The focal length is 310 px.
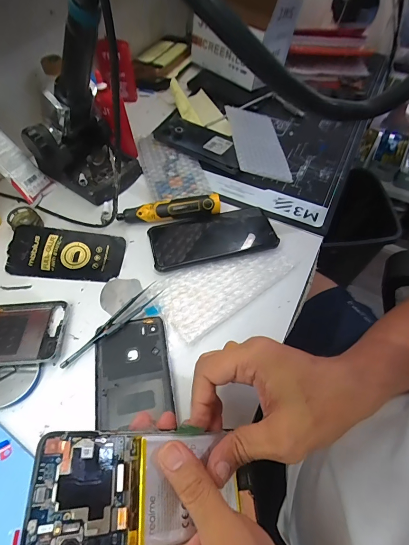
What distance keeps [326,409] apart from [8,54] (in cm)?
62.1

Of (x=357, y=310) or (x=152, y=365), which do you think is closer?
(x=152, y=365)

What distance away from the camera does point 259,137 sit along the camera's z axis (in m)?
0.52

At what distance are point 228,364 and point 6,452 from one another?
0.22m

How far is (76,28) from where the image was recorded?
1.019ft

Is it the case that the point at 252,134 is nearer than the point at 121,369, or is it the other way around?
the point at 121,369

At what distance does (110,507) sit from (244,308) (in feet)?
0.75

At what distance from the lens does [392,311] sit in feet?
1.08

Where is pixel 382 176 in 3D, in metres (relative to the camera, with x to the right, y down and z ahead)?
(0.697, -0.379, 1.228)

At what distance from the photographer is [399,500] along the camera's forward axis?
0.24 m

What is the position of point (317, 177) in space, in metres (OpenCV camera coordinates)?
(0.184, -0.154, 0.510)

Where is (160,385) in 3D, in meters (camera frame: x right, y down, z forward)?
(-0.045, 0.115, 0.321)

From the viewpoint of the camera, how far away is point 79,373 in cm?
32.8

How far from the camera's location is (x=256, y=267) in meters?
0.40

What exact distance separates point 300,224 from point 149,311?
9.74 inches

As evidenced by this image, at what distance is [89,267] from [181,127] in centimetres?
31.0

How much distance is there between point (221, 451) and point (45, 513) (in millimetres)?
111

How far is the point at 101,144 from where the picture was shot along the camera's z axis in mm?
471

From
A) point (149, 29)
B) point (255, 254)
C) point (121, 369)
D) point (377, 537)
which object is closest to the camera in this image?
point (377, 537)

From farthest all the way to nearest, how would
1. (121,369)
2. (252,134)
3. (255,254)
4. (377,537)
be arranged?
(252,134)
(255,254)
(121,369)
(377,537)

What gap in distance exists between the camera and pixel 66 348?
348 millimetres

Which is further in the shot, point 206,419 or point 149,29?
point 149,29

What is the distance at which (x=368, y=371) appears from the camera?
237 millimetres
